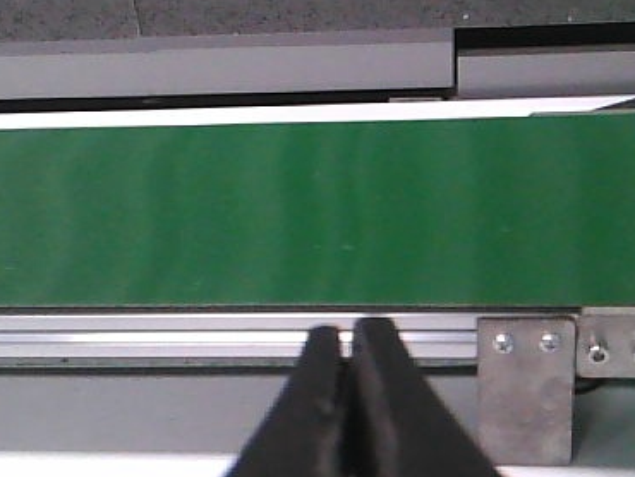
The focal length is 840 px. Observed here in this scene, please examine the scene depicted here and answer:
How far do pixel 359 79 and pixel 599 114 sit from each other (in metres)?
0.232

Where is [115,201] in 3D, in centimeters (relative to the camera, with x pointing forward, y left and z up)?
(37.8, 8.9, 1.7)

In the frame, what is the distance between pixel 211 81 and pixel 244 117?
0.128ft

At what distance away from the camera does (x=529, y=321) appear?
0.957 feet

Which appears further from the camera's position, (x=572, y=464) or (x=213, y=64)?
(x=213, y=64)

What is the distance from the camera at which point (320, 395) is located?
93mm

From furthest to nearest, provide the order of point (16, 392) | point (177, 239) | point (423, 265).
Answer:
1. point (16, 392)
2. point (177, 239)
3. point (423, 265)

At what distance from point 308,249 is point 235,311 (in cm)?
4.2

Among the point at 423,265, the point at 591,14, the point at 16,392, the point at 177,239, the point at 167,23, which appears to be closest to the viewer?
the point at 423,265

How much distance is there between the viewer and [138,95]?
633 millimetres

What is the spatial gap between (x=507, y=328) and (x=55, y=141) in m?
0.254

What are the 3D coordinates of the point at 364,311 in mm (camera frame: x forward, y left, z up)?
(302, -17, -26)

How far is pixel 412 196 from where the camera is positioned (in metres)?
0.361

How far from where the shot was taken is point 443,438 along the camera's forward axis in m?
0.085

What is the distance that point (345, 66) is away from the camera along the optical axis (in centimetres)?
60.1

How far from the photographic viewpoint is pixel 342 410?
91 millimetres

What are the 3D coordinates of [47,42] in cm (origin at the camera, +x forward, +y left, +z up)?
(60.6, 19.5, 14.2)

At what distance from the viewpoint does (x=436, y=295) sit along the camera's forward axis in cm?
30.4

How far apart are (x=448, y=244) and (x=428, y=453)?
25.1 cm

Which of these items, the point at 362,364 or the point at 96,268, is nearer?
the point at 362,364

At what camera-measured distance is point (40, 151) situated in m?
0.424

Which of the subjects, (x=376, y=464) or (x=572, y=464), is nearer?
(x=376, y=464)

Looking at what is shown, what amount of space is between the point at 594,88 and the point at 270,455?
565 mm
